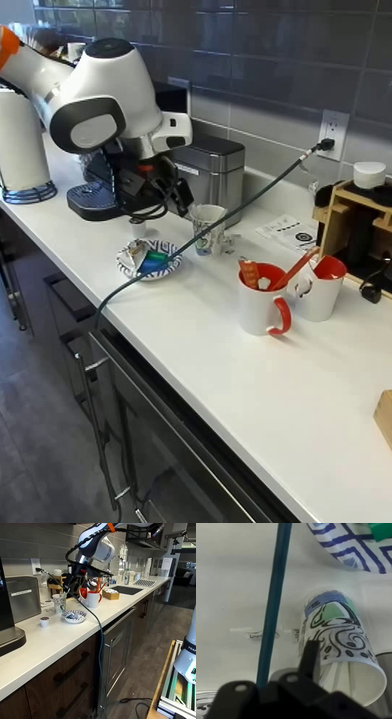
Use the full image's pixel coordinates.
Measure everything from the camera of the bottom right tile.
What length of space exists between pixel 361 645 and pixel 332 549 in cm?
8.6

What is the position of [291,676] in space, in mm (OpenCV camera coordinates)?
(-1, 23, 117)

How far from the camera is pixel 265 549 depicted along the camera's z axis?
283 mm

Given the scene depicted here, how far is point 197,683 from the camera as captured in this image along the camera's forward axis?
439mm

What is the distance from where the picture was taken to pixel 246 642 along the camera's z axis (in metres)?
0.378

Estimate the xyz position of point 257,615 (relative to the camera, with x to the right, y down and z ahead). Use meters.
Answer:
(-0.041, -0.006, 0.344)

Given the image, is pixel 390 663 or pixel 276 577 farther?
pixel 390 663

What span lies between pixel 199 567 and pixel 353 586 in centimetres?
15.8

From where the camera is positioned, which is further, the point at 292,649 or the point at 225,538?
the point at 292,649

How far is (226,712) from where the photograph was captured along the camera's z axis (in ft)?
0.325

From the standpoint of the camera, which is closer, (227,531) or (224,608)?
(227,531)

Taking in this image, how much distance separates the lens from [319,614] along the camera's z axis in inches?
10.95

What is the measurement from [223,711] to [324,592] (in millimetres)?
223

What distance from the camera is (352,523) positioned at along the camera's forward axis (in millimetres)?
254

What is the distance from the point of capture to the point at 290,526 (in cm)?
18.3

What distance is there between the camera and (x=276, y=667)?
1.365 ft

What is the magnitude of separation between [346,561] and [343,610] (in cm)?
5.4
